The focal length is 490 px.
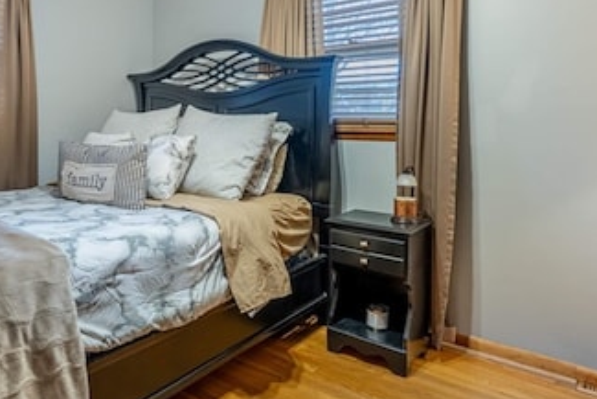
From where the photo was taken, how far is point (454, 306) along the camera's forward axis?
2.82 metres

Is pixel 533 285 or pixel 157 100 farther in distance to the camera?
pixel 157 100

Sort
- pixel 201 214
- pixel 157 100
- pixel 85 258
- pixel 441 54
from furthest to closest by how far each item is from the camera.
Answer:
1. pixel 157 100
2. pixel 441 54
3. pixel 201 214
4. pixel 85 258

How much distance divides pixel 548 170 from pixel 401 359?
43.2 inches

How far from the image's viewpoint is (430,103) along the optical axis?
2.63 metres

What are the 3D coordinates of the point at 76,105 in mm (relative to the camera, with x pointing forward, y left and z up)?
(3185, 1580, 662)

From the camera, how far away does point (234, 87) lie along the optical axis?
323cm

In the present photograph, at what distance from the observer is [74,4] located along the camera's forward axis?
306 centimetres

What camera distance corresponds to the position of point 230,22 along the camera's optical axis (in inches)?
129

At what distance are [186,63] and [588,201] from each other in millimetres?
2423

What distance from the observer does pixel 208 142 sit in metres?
2.70

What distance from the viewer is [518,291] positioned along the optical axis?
267 cm

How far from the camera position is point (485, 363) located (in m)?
2.70

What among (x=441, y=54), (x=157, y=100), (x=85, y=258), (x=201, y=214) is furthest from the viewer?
(x=157, y=100)

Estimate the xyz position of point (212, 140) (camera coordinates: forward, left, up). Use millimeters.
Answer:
(2704, 497, 337)

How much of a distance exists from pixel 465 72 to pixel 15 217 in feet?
7.43

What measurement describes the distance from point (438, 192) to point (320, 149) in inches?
25.1

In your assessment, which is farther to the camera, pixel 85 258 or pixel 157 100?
pixel 157 100

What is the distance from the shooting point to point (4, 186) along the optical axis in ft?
8.87

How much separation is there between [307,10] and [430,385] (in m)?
2.06

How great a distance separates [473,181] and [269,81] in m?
1.23

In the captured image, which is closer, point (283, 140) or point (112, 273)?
point (112, 273)

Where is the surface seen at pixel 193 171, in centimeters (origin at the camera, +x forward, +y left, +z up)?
(262, 58, 16)
